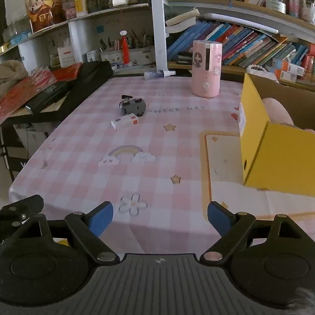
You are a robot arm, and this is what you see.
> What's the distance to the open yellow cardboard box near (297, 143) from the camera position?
Estimated at 17.9 centimeters.
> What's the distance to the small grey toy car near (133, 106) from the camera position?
Estimated at 40.8 centimeters.
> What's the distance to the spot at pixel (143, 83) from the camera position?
Estimated at 60.2 centimeters.
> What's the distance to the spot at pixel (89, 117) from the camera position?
Estimated at 44.8 centimeters.
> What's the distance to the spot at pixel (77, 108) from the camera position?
Estimated at 50.0 centimeters.
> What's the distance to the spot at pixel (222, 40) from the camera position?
Estimated at 58.4 centimeters.
